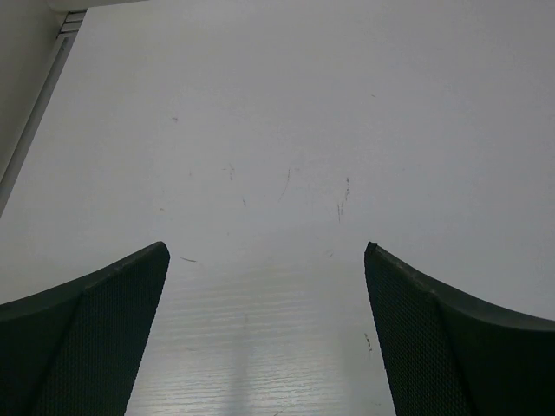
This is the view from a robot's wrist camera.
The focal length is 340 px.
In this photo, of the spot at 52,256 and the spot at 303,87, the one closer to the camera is the spot at 52,256.
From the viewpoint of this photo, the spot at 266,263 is 258 mm away.
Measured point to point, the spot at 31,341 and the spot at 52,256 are 246 mm apart.
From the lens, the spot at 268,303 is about 241 mm away.
